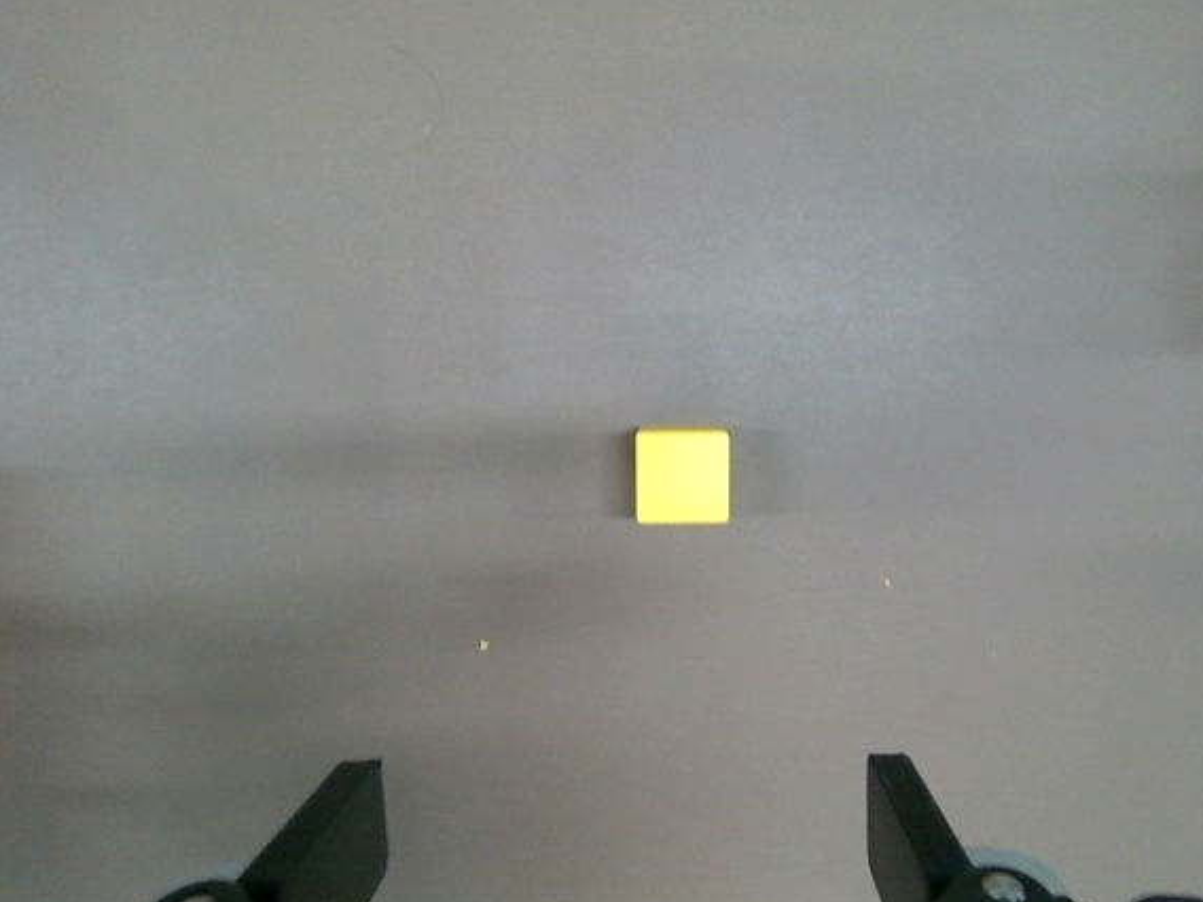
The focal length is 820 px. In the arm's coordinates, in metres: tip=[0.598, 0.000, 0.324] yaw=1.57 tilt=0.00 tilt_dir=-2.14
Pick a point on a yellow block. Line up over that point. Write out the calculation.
Yellow block: pixel (683, 485)
Where the gripper would land: (656, 525)
Gap right in the image ≈ 0.014 m
Gap up in the image ≈ 0.021 m
Image right, in the arm's axes = (cos(yaw), sin(yaw)) = (cos(1.57), sin(1.57)) = (0.001, 1.000)
Image up, in the arm's axes = (-sin(yaw), cos(yaw)) = (-1.000, 0.001)
Move = gap right * image right + gap up * image up = 0.014 * (0.001, 1.000) + 0.021 * (-1.000, 0.001) = (-0.021, 0.014) m
New position = tip + move = (0.598, 0.000) + (-0.021, 0.014) = (0.577, 0.014) m
Length of the move = sqrt((-0.021)^2 + 0.014^2) = 0.025 m
Already lined up (within 0.02 m)? 0.025 >= 0.02, so no
